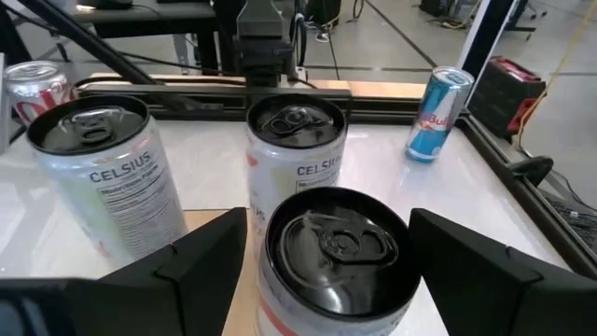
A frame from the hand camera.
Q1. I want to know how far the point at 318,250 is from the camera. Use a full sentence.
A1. The camera is separated from the point at 318,250 by 10.3 centimeters.

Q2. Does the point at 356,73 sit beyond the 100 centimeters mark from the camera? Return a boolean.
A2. True

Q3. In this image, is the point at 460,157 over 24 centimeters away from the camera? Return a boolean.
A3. True

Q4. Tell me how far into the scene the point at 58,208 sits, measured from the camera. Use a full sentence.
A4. The range from the camera to the point at 58,208 is 36.5 centimeters.

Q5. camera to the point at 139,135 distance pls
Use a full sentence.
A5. The estimated depth of the point at 139,135 from the camera is 15.0 centimeters.

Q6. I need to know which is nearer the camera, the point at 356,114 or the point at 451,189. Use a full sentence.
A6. The nearer to the camera, of the point at 356,114 and the point at 451,189, is the point at 451,189.

